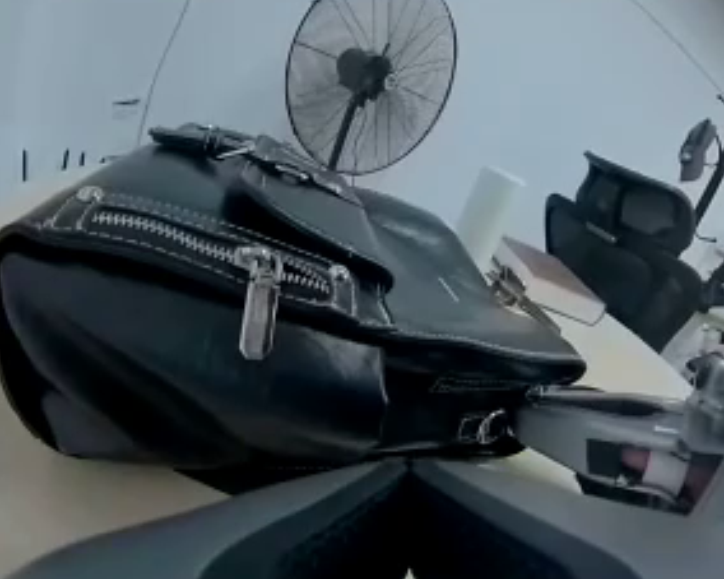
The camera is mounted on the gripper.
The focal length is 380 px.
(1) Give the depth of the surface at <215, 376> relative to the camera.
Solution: About 5 in.
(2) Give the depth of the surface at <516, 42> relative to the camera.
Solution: About 59 in.
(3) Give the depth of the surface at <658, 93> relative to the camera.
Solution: About 68 in.
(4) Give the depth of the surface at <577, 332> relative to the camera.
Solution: About 21 in.
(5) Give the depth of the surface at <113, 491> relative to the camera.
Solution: About 6 in.
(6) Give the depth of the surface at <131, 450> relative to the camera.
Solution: About 6 in.
